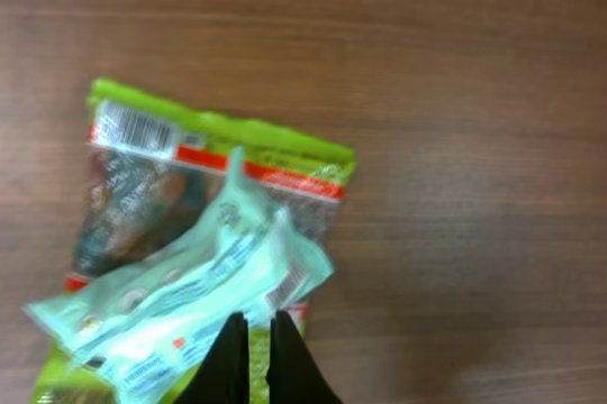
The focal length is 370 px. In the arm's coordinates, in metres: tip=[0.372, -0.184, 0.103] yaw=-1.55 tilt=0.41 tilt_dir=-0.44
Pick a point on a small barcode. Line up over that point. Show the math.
Small barcode: at (132, 130)
Going straight down, the gripper lands at: (233, 275)
Gap right in the picture ≈ -0.047 m
Gap up in the picture ≈ 0.062 m
Picture right, in the arm's axes = (cos(yaw), sin(yaw)) = (cos(-1.55), sin(-1.55)) = (0.021, -1.000)
Picture up, in the arm's axes = (-sin(yaw), cos(yaw)) = (1.000, 0.021)
Move = gap right × picture right + gap up × picture up = -0.047 × (0.021, -1.000) + 0.062 × (1.000, 0.021) = (0.061, 0.048) m
New position = tip + move = (0.372, -0.184) + (0.061, 0.048) = (0.433, -0.136) m
Distance to move = √(0.061² + 0.048²) = 0.078 m
Lined up before moving (within 0.02 m)? 0.078 ≥ 0.02, so no
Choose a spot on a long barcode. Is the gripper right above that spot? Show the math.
Long barcode: at (297, 276)
Going straight down, the gripper lands at: (233, 275)
Gap right in the picture ≈ 0.029 m
Gap up in the picture ≈ -0.004 m
Picture right, in the arm's axes = (cos(yaw), sin(yaw)) = (cos(-1.55), sin(-1.55)) = (0.021, -1.000)
Picture up, in the arm's axes = (-sin(yaw), cos(yaw)) = (1.000, 0.021)
Move = gap right × picture right + gap up × picture up = 0.029 × (0.021, -1.000) + (-0.004) × (1.000, 0.021) = (-0.003, -0.029) m
New position = tip + move = (0.372, -0.184) + (-0.003, -0.029) = (0.369, -0.213) m
Distance to move = √((-0.003)² + (-0.029)²) = 0.029 m
Lined up (within 0.02 m)? 0.029 ≥ 0.02, so no
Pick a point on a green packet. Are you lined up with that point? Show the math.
Green packet: at (162, 144)
Going straight down, the gripper lands at: (233, 275)
Gap right in the picture ≈ -0.031 m
Gap up in the picture ≈ 0.056 m
Picture right, in the arm's axes = (cos(yaw), sin(yaw)) = (cos(-1.55), sin(-1.55)) = (0.021, -1.000)
Picture up, in the arm's axes = (-sin(yaw), cos(yaw)) = (1.000, 0.021)
Move = gap right × picture right + gap up × picture up = -0.031 × (0.021, -1.000) + 0.056 × (1.000, 0.021) = (0.055, 0.032) m
New position = tip + move = (0.372, -0.184) + (0.055, 0.032) = (0.427, -0.152) m
Distance to move = √(0.055² + 0.032²) = 0.064 m
Lined up (within 0.02 m)? 0.064 ≥ 0.02, so no
